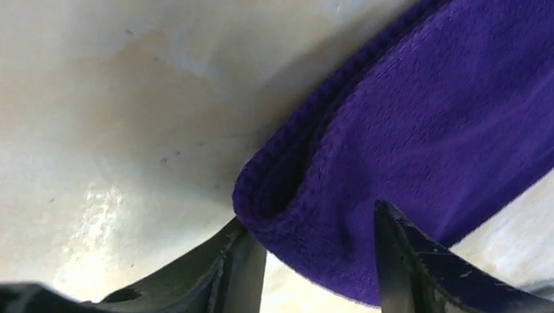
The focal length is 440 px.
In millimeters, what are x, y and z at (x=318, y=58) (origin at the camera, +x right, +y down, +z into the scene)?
(12, -27, 120)

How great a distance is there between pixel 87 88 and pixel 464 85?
0.117m

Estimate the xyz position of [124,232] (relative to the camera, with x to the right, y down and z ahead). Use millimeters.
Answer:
(-44, 22, 132)

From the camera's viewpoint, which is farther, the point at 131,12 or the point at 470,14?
the point at 470,14

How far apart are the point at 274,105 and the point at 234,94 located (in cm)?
1.4

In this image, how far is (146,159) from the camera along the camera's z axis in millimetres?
118

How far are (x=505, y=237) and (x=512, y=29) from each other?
20.9 centimetres

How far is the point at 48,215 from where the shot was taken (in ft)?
0.383

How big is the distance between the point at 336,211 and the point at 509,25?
3.34 inches

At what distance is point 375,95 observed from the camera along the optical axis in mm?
131

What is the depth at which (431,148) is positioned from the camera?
160mm

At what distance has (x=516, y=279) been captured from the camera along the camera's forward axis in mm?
402

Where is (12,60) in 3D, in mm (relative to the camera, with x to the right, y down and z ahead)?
(-50, -18, 88)

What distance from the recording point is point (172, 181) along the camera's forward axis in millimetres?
127

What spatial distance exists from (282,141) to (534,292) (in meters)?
0.486

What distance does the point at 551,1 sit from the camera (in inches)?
5.39

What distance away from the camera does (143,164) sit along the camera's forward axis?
11.9cm

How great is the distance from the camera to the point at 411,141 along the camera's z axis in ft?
0.500

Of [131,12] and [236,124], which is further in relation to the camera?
[236,124]

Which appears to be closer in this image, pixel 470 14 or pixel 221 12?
pixel 221 12

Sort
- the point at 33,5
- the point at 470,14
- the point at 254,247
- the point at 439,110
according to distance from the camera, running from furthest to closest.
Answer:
the point at 439,110 → the point at 470,14 → the point at 254,247 → the point at 33,5

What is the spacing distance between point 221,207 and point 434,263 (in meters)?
0.076

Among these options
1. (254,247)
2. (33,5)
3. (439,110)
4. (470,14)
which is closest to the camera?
(33,5)
